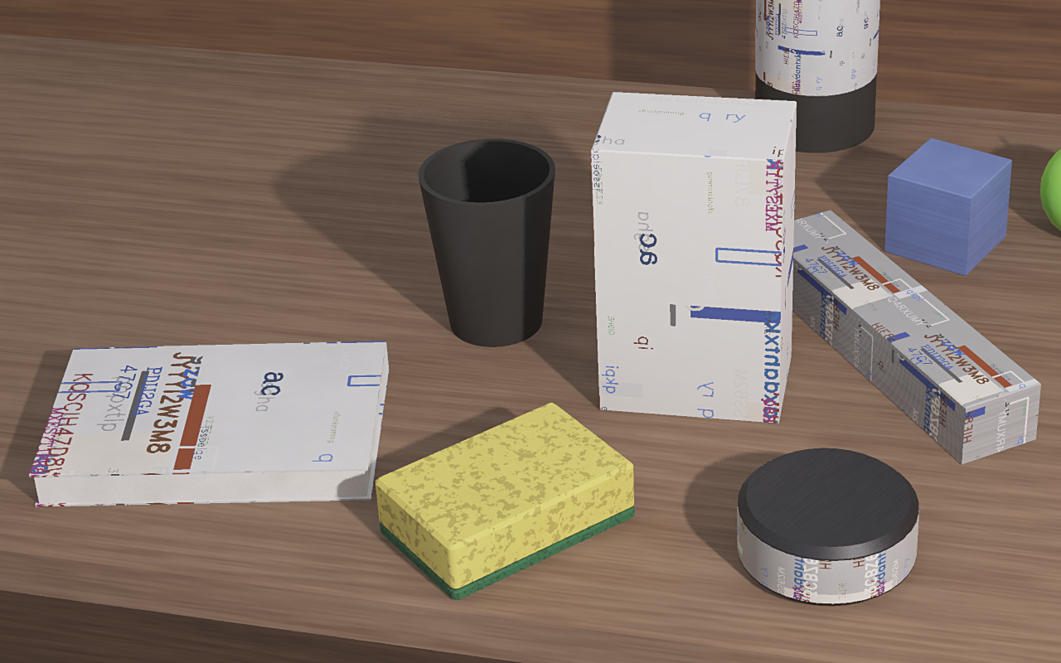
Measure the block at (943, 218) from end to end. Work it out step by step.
Physical span ≈ 7.1 cm
Edges: (931, 265), (963, 147)
Apparent span = √((963 - 931)² + (265 - 147)²) = 122 px
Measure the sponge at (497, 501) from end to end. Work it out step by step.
Physical span ≈ 11.5 cm
Edges: (398, 548), (612, 449)
Apparent span = √((612 - 398)² + (548 - 449)²) = 236 px
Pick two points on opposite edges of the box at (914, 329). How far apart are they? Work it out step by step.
Physical span ≈ 5.6 cm
Edges: (872, 381), (939, 300)
Apparent span = √((939 - 872)² + (381 - 300)²) = 105 px
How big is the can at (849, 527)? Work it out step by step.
Physical span ≈ 8.3 cm
Edges: (737, 524), (917, 529)
Apparent span = √((917 - 737)² + (529 - 524)²) = 180 px
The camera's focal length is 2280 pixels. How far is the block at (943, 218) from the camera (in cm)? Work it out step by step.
Distance = focal length · physical span / apparent span = 2280 · 7.1 / 122 = 132.7 cm
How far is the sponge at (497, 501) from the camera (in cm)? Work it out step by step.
Distance = focal length · physical span / apparent span = 2280 · 11.5 / 236 = 111.1 cm
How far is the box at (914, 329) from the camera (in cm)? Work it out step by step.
Distance = focal length · physical span / apparent span = 2280 · 5.6 / 105 = 121.6 cm
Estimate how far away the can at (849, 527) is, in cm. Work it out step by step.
Distance = focal length · physical span / apparent span = 2280 · 8.3 / 180 = 105.1 cm
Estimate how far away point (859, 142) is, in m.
1.433
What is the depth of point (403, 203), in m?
1.396
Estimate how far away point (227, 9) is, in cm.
174.5
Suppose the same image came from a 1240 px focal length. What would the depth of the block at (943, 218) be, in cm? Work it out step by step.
Distance = focal length · physical span / apparent span = 1240 · 7.1 / 122 = 72.2 cm
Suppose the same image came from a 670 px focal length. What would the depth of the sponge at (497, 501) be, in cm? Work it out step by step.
Distance = focal length · physical span / apparent span = 670 · 11.5 / 236 = 32.6 cm
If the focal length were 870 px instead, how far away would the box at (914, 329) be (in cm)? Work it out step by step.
Distance = focal length · physical span / apparent span = 870 · 5.6 / 105 = 46.4 cm
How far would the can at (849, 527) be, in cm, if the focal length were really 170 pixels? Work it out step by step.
Distance = focal length · physical span / apparent span = 170 · 8.3 / 180 = 7.8 cm
